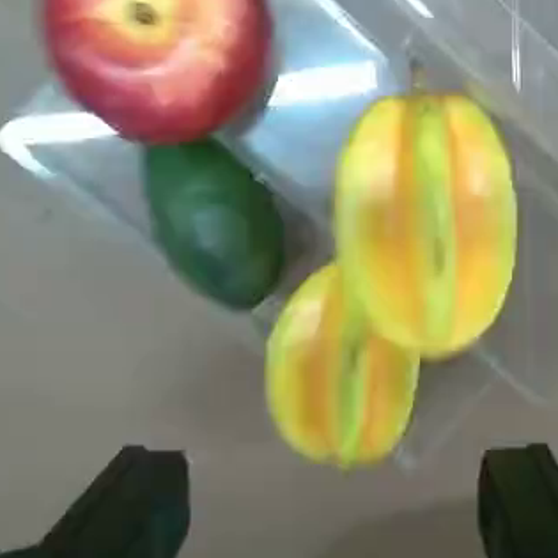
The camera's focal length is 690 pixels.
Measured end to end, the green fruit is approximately 0.086 metres.
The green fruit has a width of 0.054 metres.
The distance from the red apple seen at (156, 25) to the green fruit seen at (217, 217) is 0.104 metres.
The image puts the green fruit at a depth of 0.307 metres.
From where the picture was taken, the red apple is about 0.220 metres away.
